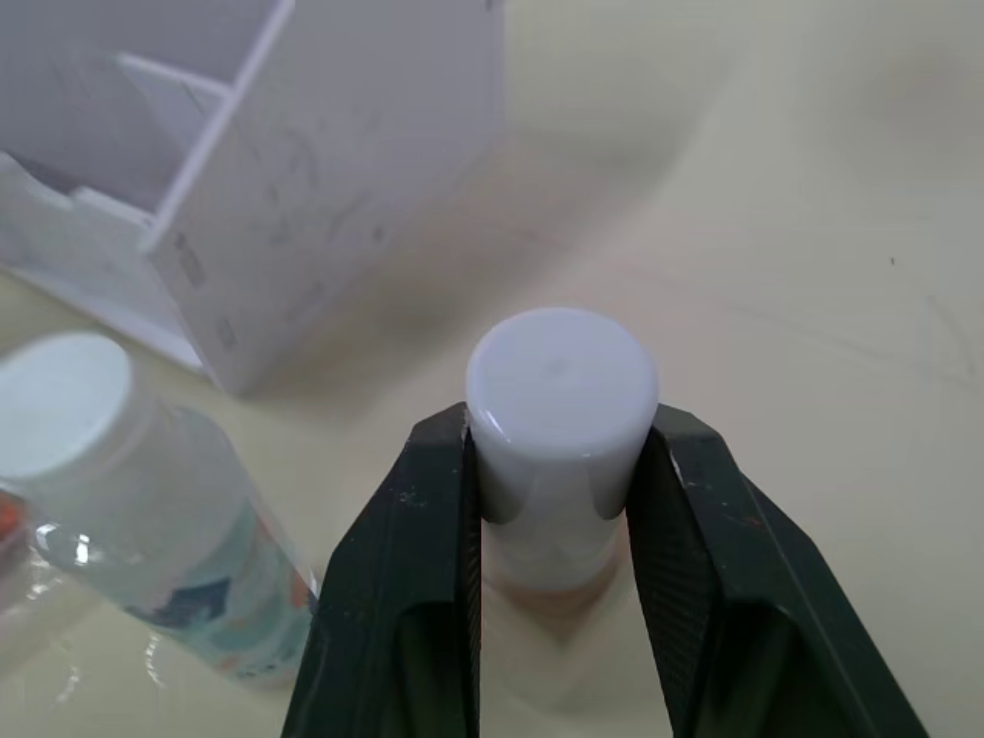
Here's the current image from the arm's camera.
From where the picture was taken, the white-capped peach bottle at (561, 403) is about eight centimetres away.
